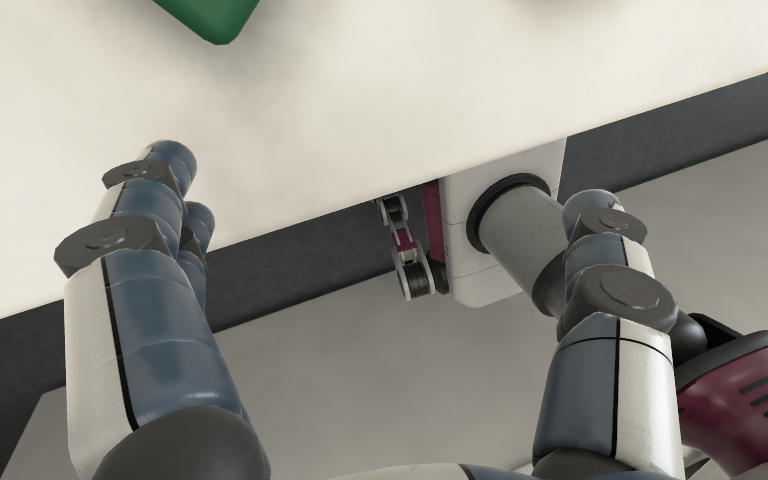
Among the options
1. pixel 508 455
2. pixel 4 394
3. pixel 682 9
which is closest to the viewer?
pixel 682 9

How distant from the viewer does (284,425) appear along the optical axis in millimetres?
1031

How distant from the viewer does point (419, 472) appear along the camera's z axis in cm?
3.8

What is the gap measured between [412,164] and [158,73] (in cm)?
14.9

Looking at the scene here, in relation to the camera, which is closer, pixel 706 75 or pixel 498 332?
pixel 706 75

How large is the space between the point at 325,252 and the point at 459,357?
2.038 feet

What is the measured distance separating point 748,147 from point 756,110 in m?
0.168

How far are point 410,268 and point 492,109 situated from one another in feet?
2.241

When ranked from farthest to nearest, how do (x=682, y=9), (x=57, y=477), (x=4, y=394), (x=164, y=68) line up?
(x=4, y=394)
(x=57, y=477)
(x=682, y=9)
(x=164, y=68)

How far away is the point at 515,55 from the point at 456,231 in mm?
537

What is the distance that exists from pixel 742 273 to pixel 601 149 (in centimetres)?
64.6

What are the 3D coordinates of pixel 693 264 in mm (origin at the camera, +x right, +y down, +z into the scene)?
(1063, 84, 1211)

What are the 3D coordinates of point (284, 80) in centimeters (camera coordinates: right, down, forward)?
(-5.3, -8.5, 18.8)

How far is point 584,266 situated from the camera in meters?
0.100

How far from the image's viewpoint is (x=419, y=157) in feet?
0.783

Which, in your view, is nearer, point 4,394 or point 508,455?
point 508,455

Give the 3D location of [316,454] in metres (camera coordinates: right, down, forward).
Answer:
(-0.183, 0.581, 0.954)

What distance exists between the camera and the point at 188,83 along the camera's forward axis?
0.176m

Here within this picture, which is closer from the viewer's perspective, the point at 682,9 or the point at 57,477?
the point at 682,9

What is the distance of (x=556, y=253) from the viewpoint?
1.817 feet

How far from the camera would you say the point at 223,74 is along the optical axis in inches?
7.00

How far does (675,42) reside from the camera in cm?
24.7

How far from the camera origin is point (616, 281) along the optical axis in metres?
0.088
